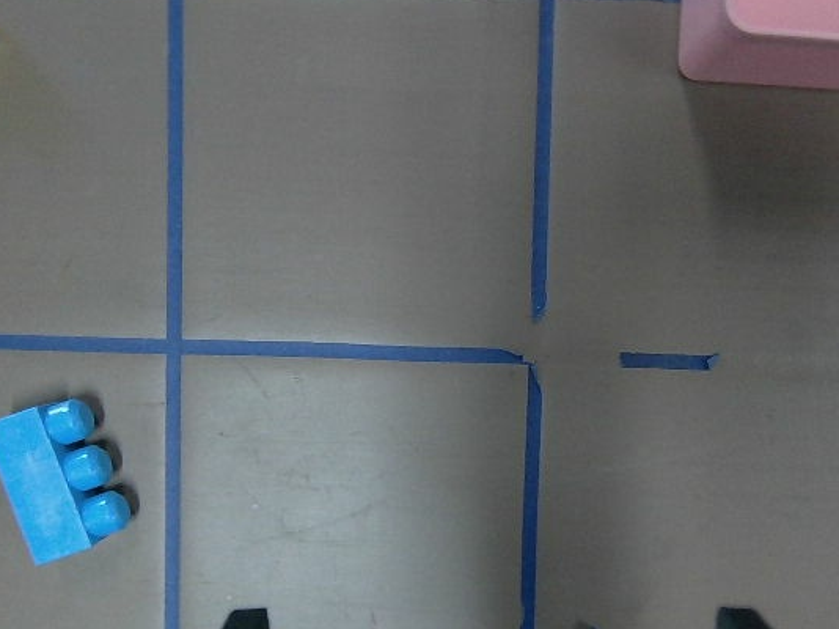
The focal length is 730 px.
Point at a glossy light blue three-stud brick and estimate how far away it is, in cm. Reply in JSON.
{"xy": [54, 474], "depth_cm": 45.7}
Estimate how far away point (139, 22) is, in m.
0.470
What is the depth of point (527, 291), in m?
0.486
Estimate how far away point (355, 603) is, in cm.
49.5
